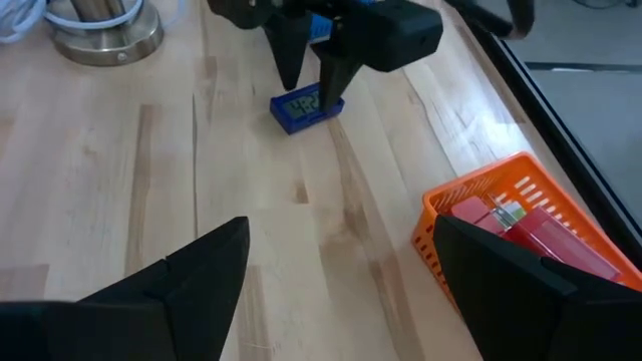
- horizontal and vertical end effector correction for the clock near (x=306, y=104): left by 1.0 inches and up by 0.6 inches
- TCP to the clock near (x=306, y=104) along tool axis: 8.4 inches
